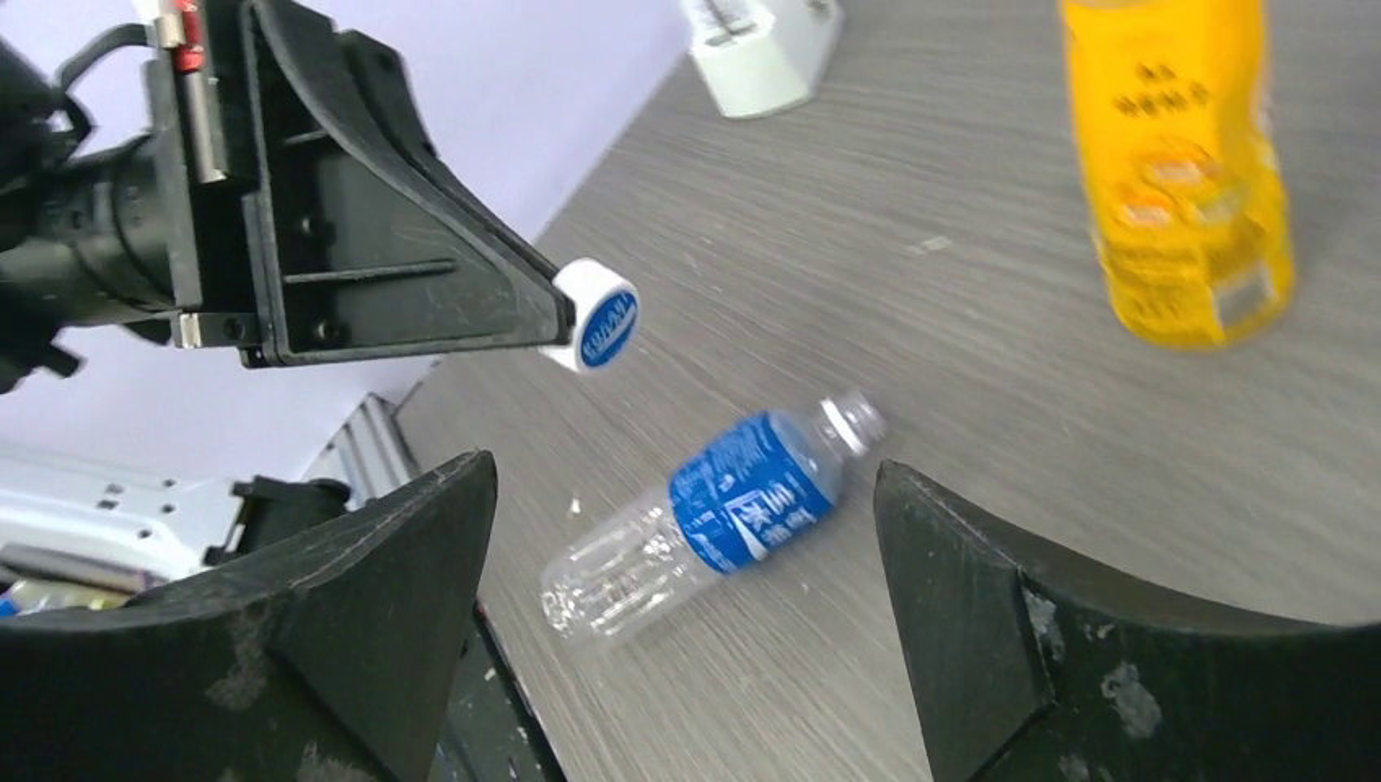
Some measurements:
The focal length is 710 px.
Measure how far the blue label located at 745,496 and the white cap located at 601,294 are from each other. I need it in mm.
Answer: around 176 millimeters
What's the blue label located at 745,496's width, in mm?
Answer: around 66 millimeters
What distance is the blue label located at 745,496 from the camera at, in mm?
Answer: around 343 millimeters
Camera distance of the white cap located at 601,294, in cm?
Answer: around 19.2 centimeters
